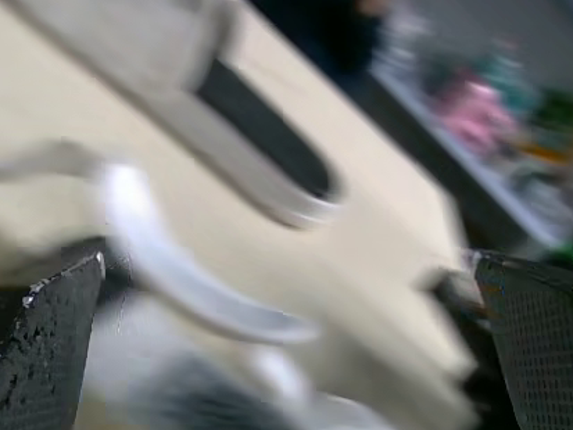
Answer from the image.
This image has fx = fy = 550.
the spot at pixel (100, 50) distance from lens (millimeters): 263
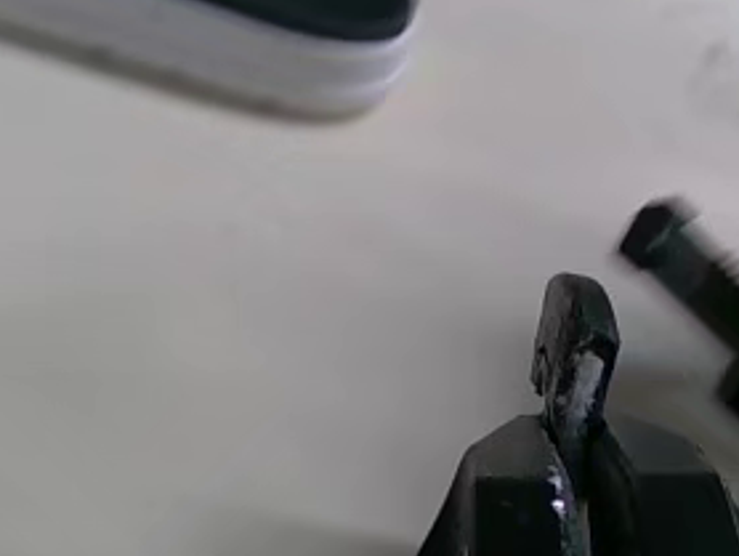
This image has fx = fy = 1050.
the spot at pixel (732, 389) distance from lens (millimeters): 201
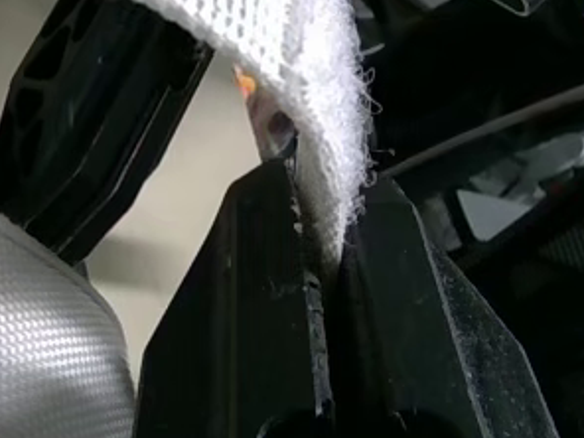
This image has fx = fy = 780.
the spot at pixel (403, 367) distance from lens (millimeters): 63
